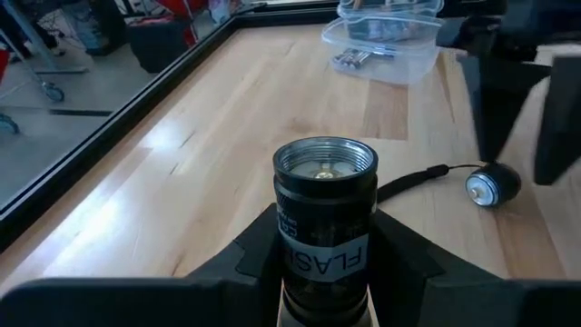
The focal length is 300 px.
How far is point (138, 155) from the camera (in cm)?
31.2
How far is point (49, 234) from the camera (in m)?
0.242
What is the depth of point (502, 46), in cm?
19.0
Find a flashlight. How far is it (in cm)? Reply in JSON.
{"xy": [324, 213], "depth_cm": 6.9}
